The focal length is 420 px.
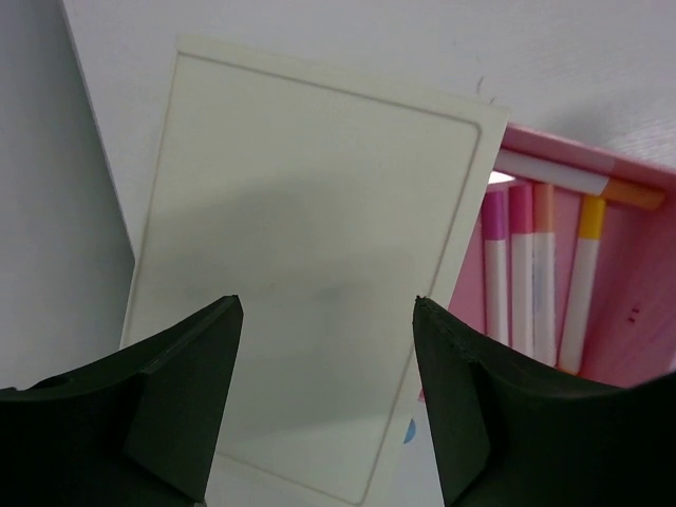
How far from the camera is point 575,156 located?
0.701ft

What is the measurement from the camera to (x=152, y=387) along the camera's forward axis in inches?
3.28

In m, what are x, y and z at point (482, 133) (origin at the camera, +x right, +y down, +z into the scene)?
(0.065, -0.056, 0.191)

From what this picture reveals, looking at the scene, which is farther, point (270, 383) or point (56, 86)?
point (56, 86)

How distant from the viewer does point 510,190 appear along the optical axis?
10.14 inches

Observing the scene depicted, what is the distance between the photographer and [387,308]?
21.0 cm

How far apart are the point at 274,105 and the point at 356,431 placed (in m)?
0.18

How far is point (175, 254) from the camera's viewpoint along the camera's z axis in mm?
227

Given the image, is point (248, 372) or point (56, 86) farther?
point (56, 86)

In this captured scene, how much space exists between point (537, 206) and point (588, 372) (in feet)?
0.35

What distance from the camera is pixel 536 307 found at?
0.26 meters

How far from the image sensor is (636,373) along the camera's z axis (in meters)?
0.22

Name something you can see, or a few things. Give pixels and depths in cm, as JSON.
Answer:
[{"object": "cream casing", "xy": [307, 233], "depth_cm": 21.2}, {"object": "pink container", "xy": [634, 286], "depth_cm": 23.8}]

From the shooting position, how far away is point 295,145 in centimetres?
20.7

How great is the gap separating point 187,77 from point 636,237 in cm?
27.1

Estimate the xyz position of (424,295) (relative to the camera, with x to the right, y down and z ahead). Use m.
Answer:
(0.041, 0.021, 0.206)

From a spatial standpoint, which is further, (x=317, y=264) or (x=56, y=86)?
(x=56, y=86)

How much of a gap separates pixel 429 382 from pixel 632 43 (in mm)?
336
